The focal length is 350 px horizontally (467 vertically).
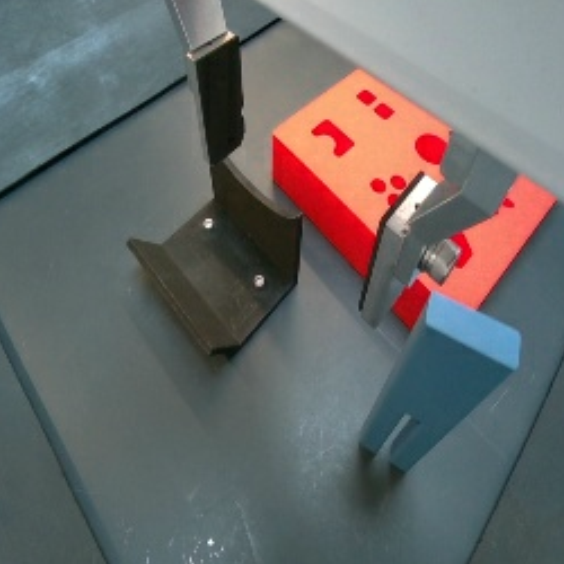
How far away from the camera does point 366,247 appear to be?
32.4 cm

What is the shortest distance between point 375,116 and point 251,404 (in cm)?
26.0

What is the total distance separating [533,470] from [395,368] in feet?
0.489

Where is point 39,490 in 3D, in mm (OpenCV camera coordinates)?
(-168, 109, 239)

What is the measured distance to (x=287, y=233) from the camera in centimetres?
30.1

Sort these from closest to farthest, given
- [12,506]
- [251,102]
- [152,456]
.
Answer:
[12,506], [152,456], [251,102]

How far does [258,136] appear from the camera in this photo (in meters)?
0.436

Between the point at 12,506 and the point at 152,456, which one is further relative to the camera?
the point at 152,456

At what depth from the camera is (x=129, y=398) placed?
29.2 centimetres

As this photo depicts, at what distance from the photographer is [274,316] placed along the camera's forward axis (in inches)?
12.94

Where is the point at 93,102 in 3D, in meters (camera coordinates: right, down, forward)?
(-0.231, -0.165, 0.424)

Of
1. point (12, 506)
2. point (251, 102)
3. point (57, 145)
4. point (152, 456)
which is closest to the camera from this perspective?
point (12, 506)

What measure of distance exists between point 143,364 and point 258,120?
10.65 inches

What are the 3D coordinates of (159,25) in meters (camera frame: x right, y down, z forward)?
(-0.164, -0.256, 0.462)

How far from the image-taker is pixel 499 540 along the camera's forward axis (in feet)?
0.791

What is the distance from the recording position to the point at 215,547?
248 millimetres

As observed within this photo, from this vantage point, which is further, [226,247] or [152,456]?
[226,247]

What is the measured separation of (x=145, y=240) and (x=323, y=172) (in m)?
0.190

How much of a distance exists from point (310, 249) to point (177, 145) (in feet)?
0.646

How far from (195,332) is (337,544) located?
158 mm

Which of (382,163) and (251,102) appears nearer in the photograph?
(382,163)

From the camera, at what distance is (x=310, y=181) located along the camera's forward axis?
351 millimetres

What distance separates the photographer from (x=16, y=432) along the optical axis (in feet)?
0.841
